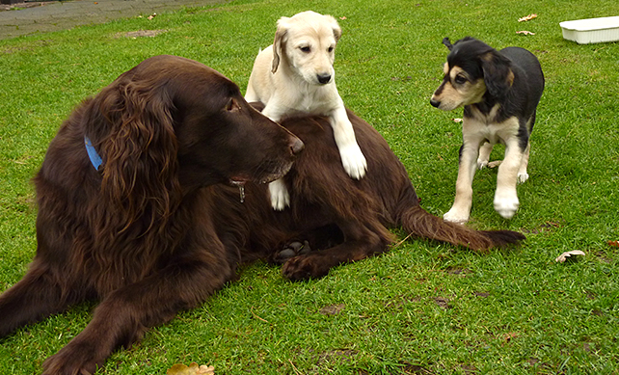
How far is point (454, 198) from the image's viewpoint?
4.06m

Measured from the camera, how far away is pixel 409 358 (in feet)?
7.92

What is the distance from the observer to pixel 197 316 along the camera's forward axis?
2899 millimetres

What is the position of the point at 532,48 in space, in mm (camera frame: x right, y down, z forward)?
(2912, -1811, 7655)

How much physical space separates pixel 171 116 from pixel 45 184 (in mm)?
753

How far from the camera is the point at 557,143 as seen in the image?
4.72 meters

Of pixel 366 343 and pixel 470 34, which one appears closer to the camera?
pixel 366 343

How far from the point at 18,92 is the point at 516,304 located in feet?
22.1

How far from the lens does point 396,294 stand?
2930 millimetres

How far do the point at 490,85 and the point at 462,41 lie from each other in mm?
389

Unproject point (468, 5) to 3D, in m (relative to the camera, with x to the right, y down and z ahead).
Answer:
(2.98, -3.42, 11.01)

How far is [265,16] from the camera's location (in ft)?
37.6

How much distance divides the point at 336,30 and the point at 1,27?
10466mm

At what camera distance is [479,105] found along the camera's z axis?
3.77 metres

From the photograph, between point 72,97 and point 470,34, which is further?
point 470,34

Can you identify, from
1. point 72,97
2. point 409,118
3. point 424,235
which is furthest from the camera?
point 72,97

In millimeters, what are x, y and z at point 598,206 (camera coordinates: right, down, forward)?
(1791, 120, 3641)

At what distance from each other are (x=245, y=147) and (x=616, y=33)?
6.51 meters

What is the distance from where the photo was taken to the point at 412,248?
11.1 ft

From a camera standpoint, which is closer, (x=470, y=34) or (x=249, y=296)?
(x=249, y=296)

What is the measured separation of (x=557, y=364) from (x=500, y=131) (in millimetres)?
1791

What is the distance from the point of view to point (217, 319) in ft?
9.34

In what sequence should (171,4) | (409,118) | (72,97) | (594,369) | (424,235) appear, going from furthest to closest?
1. (171,4)
2. (72,97)
3. (409,118)
4. (424,235)
5. (594,369)
